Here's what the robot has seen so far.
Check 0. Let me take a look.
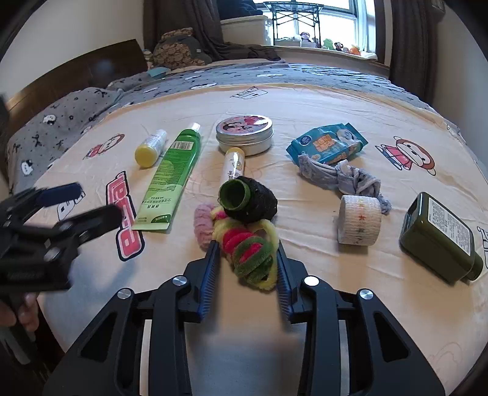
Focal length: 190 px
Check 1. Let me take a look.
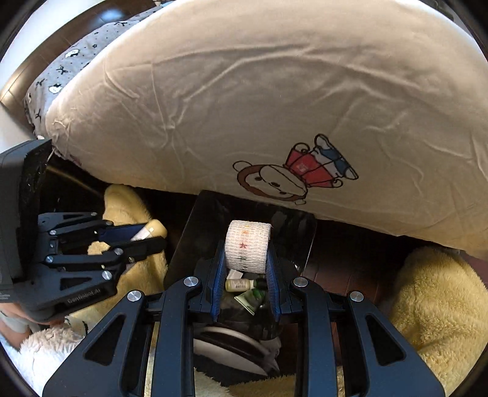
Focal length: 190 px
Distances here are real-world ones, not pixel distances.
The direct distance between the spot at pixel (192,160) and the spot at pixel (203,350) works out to 29.9 centimeters.
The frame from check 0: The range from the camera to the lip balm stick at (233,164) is 17.2 centimeters.
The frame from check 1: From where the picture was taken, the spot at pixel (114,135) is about 18.0 centimeters away.
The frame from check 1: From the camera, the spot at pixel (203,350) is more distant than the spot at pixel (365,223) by 5.4 centimeters.
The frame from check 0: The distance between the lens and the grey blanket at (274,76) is 51.5 centimeters.
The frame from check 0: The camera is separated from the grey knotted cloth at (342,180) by 14.2 centimeters.
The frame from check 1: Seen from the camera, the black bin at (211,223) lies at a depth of 29.0 centimeters.
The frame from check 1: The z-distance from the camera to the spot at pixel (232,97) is 10.5 centimeters.
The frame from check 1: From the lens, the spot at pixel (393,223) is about 15.7 centimeters away.
